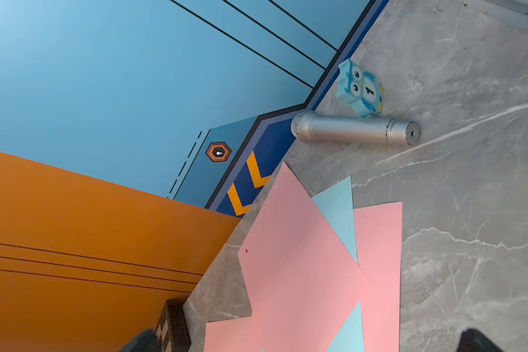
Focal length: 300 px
Ignoring horizontal offset, is the light blue paper at column 334, row 202 down or up from the metal cylinder at column 398, row 132 in the frame? Answer in JSON. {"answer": "down"}
Is the light blue paper at column 334, row 202 placed to the right of the hand? Answer in JSON. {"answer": true}
From the metal cylinder at column 398, row 132, is the gripper toward the right or left edge of the image? Answer in JSON. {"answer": "left"}
